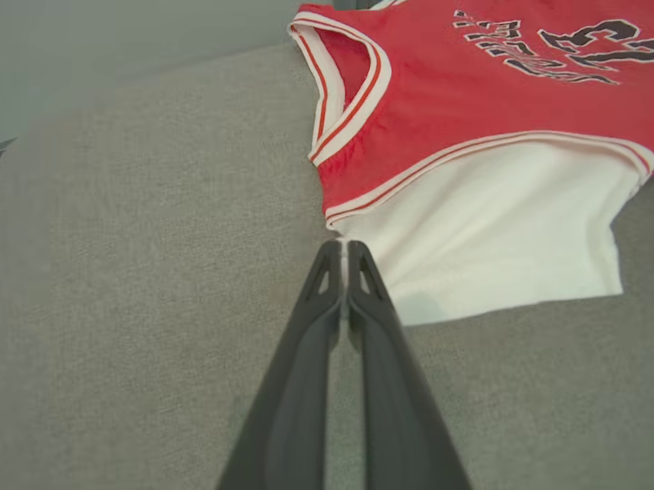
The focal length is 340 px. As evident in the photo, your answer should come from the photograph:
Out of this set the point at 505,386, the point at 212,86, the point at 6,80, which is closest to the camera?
the point at 505,386

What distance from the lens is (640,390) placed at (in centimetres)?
21.1

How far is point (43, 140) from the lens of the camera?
0.304 metres

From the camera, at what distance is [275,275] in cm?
24.1

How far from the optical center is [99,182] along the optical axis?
279 millimetres

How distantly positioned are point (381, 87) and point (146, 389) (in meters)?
0.281

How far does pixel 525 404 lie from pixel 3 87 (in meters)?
0.823

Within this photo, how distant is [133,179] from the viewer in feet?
0.903

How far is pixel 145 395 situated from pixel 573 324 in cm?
29.3

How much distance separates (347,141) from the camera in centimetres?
25.5

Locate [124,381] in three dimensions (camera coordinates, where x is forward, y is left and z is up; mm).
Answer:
(229, 138, -93)

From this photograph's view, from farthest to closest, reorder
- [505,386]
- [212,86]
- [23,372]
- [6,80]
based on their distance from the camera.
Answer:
[6,80] → [212,86] → [23,372] → [505,386]

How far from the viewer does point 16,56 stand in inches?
19.22

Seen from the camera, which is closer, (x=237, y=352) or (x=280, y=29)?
(x=237, y=352)

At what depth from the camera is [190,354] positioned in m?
0.230

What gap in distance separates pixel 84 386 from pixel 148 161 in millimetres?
177

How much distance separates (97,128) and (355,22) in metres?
0.256

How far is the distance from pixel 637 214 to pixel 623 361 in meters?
0.112

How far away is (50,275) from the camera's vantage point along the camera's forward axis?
25.9cm

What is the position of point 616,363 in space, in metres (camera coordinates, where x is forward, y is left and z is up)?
(0.215, -0.194, -0.080)

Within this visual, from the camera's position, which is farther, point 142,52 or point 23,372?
point 142,52

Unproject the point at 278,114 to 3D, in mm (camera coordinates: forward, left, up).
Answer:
(285, 42, 114)

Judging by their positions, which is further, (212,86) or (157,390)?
(212,86)
